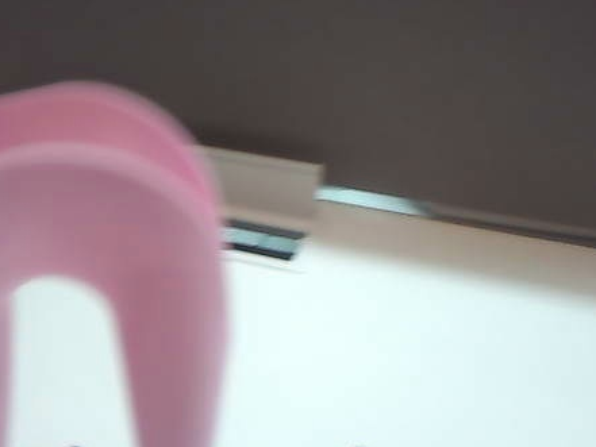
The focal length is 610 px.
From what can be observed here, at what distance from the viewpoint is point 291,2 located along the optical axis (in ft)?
1.806

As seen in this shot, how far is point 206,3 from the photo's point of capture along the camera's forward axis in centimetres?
56.7

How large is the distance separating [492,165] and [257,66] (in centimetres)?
24.0

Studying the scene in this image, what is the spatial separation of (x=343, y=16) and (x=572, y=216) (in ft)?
0.930

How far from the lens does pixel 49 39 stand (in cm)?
61.8

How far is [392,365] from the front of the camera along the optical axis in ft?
1.354

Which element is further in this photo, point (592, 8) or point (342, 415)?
point (592, 8)

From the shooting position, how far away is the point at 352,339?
435 mm

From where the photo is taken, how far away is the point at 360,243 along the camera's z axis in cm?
57.9

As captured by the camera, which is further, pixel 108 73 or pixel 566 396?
pixel 108 73

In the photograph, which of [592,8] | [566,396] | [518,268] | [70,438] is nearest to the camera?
[70,438]

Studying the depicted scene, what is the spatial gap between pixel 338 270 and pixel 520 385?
0.176 meters

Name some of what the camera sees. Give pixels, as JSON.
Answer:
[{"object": "blurred handle", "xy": [175, 370]}]

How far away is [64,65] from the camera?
2.064ft

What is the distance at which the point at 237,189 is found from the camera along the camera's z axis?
0.623 metres

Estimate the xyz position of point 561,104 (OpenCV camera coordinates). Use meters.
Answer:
(0.228, -0.103, 0.546)

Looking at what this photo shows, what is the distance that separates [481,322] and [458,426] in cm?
12.4

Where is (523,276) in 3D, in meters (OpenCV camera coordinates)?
(0.197, 0.046, 0.545)
